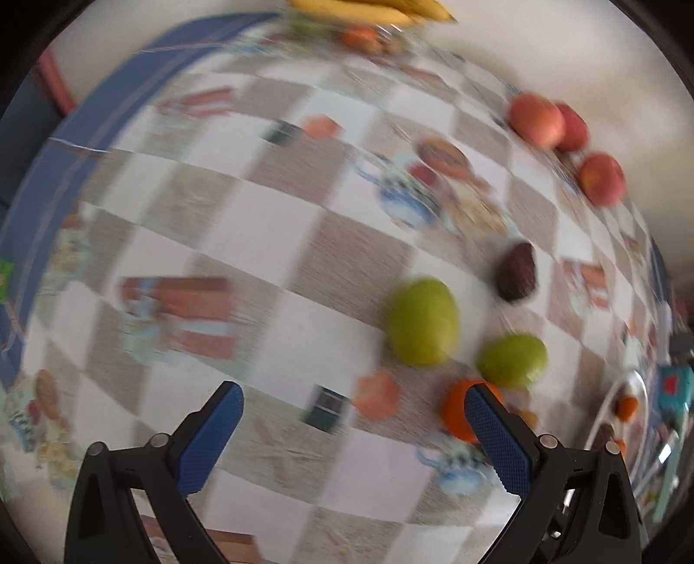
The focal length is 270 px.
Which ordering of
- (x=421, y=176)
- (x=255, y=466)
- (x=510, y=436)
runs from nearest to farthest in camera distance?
1. (x=510, y=436)
2. (x=255, y=466)
3. (x=421, y=176)

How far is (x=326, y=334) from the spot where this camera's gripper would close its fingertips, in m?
0.03

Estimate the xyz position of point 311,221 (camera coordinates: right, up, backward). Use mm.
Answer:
(-25, 53, -162)

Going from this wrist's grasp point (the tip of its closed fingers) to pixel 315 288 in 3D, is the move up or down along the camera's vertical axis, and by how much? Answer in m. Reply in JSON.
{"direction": "up", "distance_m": 0.045}

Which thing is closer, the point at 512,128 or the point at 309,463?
the point at 309,463

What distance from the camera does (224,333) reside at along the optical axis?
142 mm

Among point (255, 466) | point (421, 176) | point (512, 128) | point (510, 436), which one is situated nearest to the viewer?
point (510, 436)

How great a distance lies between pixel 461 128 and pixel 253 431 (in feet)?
0.97

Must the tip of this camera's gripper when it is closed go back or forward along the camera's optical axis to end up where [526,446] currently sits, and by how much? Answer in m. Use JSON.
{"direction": "back", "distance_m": 0.070}

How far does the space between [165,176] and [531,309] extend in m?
0.31

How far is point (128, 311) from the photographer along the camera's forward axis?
0.433 ft

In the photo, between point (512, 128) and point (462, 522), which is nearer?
point (462, 522)

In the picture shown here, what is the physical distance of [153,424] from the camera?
12.3cm

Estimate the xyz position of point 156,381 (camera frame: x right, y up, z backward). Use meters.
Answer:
(-0.121, -0.047, -0.129)

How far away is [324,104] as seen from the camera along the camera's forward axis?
179 mm

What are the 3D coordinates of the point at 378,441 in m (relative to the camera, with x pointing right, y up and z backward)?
(0.016, -0.081, -0.143)

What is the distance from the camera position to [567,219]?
198mm

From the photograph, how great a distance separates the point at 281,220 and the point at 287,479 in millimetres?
160

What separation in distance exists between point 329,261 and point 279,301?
3.8 centimetres

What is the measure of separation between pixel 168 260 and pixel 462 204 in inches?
8.36

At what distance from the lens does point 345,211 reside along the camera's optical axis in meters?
0.17

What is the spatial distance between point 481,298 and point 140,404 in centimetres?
24.3

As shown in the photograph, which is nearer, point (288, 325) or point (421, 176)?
point (288, 325)

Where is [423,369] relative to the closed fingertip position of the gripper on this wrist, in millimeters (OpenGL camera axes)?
(45, -5, -26)

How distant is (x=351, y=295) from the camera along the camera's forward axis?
0.517ft

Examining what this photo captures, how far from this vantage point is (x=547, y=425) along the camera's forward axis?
0.16m

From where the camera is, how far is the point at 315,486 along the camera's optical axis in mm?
133
